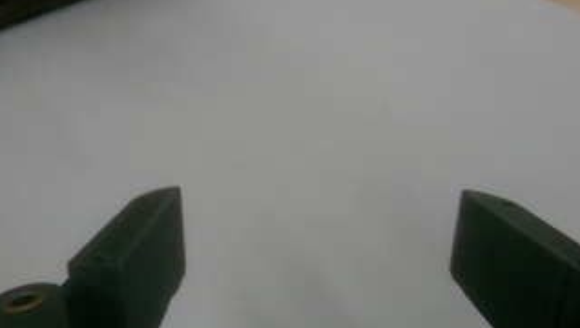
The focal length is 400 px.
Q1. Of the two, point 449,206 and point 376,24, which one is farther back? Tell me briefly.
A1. Depth comparison of point 449,206 and point 376,24: the farther is point 376,24.

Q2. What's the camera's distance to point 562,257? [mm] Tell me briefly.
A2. The camera is separated from point 562,257 by 68mm.

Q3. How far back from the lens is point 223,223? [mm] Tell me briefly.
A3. From the lens, point 223,223 is about 210mm away.

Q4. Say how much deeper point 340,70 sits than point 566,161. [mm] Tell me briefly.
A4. Point 340,70 is farther from the camera than point 566,161 by 53mm.

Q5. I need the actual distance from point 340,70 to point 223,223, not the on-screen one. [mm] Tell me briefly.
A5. In the real scene, point 340,70 and point 223,223 are separated by 152mm, point to point.

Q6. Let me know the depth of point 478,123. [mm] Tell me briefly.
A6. Point 478,123 sits 265mm from the camera.

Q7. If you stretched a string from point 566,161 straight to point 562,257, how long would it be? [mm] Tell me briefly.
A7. Going straight from point 566,161 to point 562,257 covers 215mm.

